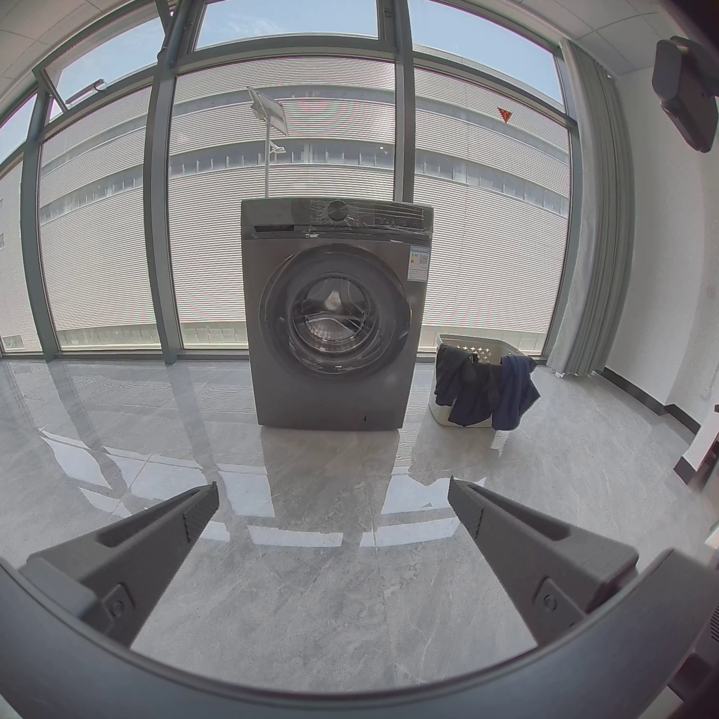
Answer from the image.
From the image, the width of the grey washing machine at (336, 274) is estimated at 586 millimetres.
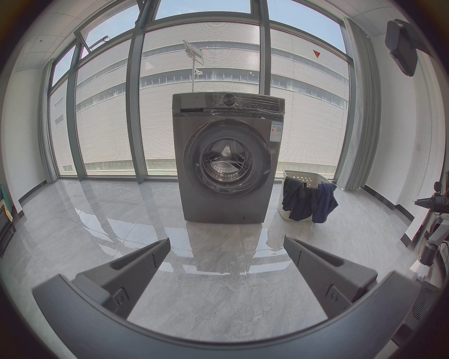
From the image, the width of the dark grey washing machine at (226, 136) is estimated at 585 millimetres.
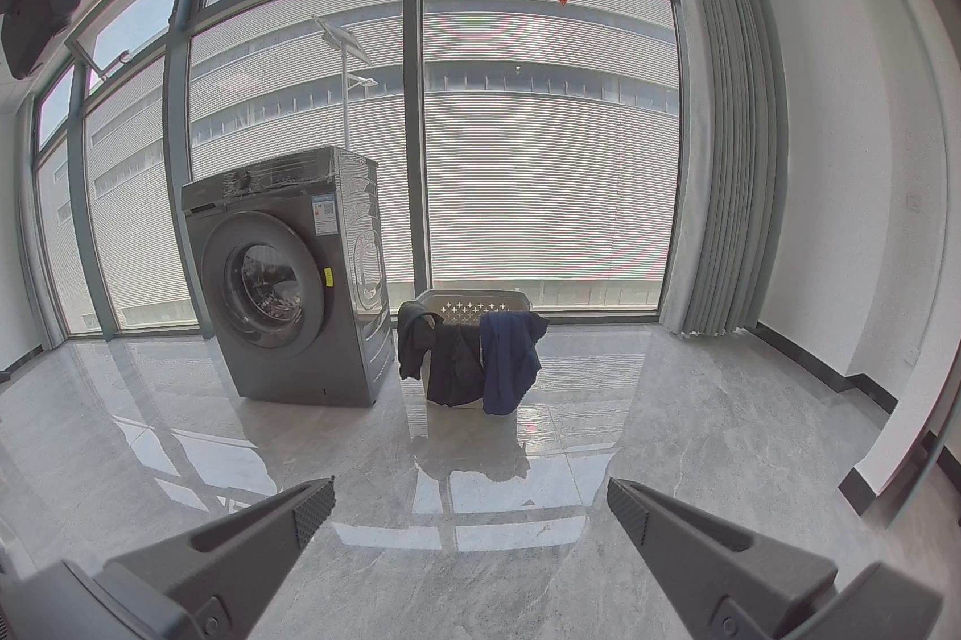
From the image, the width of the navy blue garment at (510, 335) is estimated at 162 millimetres.
